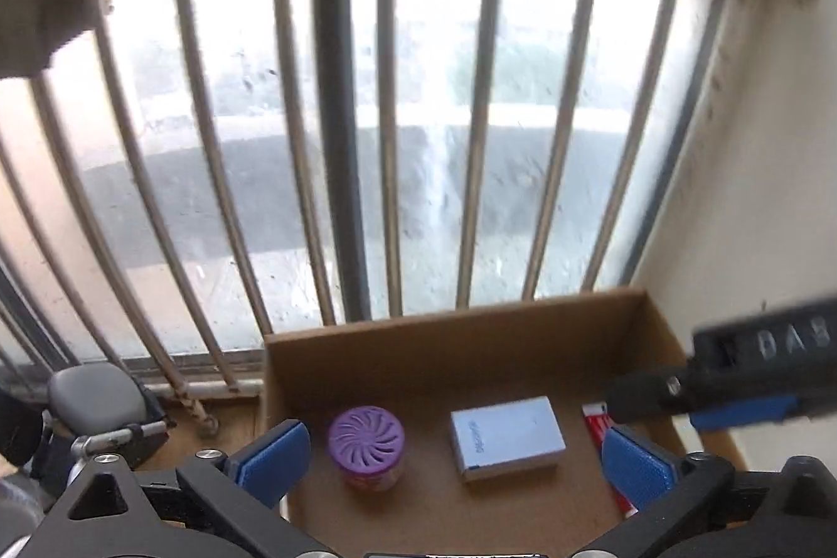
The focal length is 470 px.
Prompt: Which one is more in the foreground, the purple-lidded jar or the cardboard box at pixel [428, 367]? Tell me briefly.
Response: Going with the purple-lidded jar.

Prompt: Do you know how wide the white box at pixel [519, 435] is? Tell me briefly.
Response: Probably around 2.4 inches.

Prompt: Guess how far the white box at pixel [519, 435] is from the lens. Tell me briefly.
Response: Roughly 15.7 inches.

